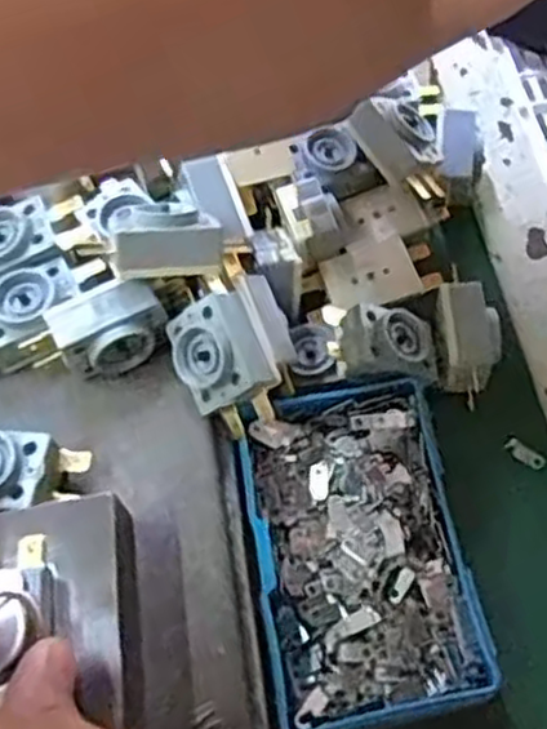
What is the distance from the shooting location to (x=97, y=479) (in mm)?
314

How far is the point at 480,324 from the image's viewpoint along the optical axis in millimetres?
341

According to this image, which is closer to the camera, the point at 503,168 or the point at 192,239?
the point at 192,239

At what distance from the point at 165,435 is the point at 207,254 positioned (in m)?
0.066

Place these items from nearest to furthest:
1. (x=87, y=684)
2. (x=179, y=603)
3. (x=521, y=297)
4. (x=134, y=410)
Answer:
(x=87, y=684)
(x=179, y=603)
(x=134, y=410)
(x=521, y=297)

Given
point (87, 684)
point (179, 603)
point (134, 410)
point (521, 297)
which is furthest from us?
point (521, 297)

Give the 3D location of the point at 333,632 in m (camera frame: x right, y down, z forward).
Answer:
(0.021, 0.090, 0.300)

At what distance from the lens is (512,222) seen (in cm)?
38.6

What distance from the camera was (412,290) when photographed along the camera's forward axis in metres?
0.358

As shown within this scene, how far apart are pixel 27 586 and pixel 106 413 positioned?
7.7cm

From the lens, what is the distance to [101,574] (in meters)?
0.275

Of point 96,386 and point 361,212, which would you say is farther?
point 361,212

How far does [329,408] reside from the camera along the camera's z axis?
332 millimetres

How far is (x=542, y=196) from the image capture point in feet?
1.283

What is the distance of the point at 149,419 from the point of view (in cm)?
32.1

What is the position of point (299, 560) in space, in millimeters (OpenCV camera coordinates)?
(10, 69, 314)

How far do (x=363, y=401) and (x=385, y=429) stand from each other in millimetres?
13

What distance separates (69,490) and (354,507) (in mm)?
99

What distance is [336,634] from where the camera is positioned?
30.0 centimetres

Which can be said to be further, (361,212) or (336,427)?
(361,212)

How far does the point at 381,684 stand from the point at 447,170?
0.687 feet

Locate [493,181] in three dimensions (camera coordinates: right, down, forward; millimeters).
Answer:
(104, -87, 396)

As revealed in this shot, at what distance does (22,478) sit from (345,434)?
112 mm
